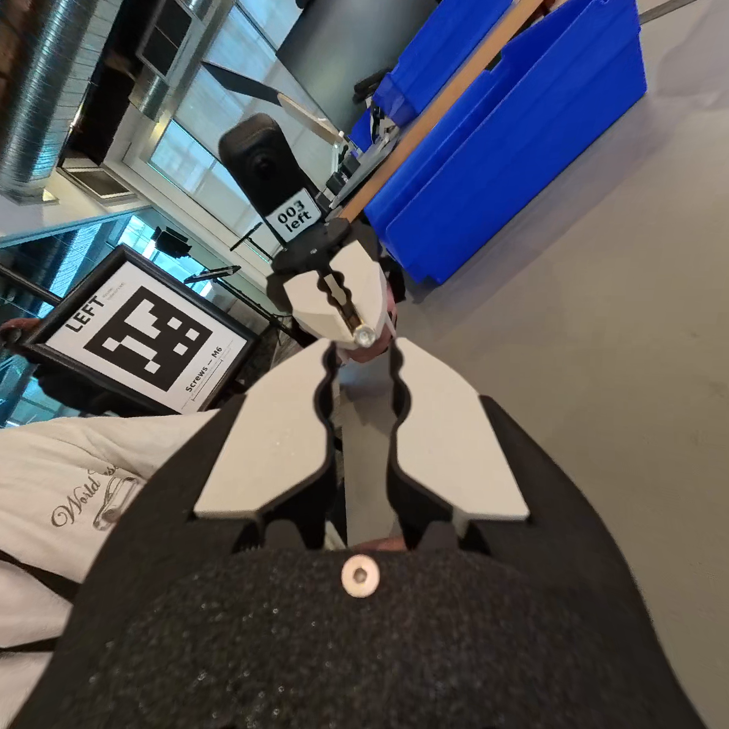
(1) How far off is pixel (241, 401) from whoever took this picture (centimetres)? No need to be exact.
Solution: about 9 cm
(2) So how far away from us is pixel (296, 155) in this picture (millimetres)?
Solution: about 4275 mm
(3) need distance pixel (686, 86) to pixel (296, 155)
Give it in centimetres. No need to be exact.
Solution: about 498 cm
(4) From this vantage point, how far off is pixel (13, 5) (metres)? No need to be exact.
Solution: about 2.18 m
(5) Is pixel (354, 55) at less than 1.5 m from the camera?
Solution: nope
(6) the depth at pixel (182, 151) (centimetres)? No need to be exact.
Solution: about 416 cm
